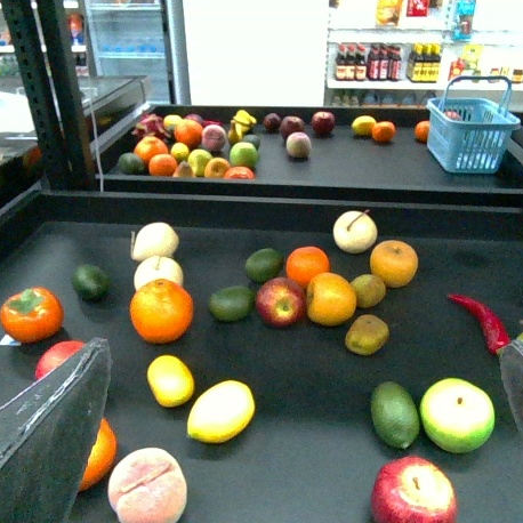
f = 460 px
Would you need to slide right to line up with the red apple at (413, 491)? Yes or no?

Yes.

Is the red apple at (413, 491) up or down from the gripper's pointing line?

Down.

